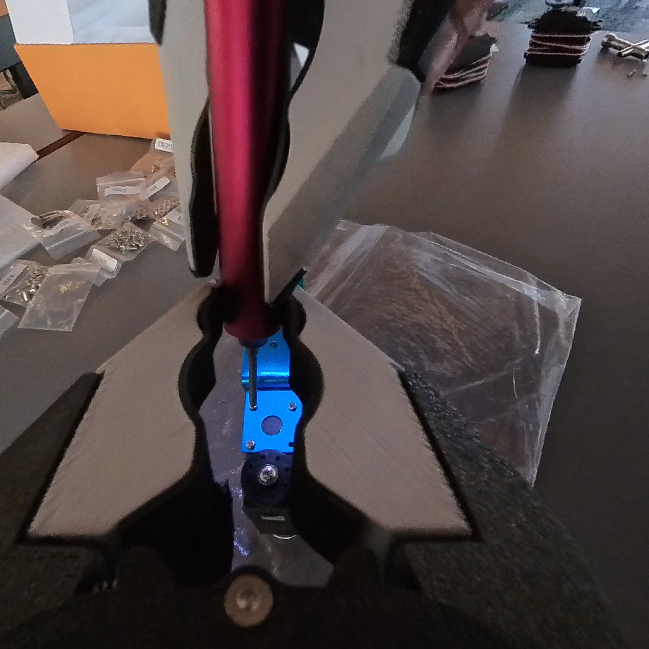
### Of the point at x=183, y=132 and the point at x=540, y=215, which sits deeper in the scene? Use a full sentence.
Looking at the point at x=183, y=132 and the point at x=540, y=215, the one further back is the point at x=540, y=215.

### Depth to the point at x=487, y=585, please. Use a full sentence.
Relative to the camera, the point at x=487, y=585 sits at a depth of 61 mm.

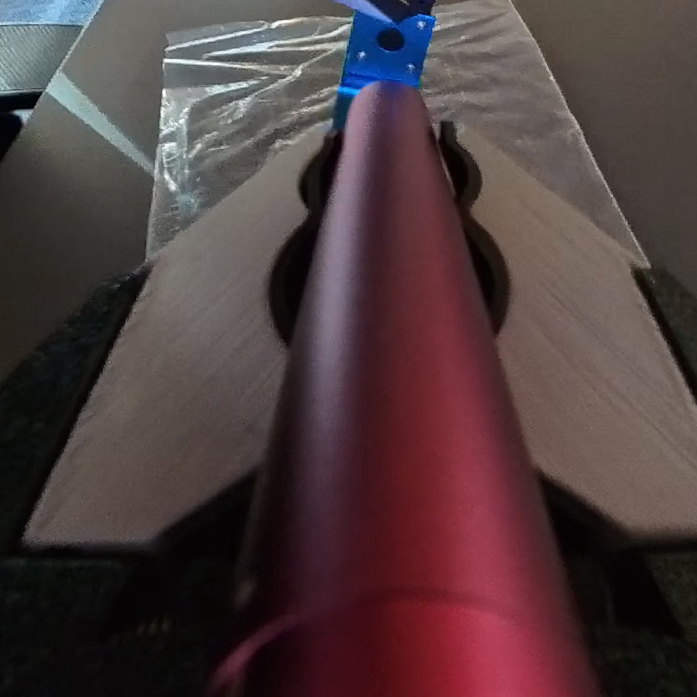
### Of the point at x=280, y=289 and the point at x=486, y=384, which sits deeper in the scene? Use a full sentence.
Looking at the point at x=280, y=289 and the point at x=486, y=384, the one further back is the point at x=280, y=289.

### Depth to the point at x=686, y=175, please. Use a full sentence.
Relative to the camera, the point at x=686, y=175 sits at a depth of 257 mm.

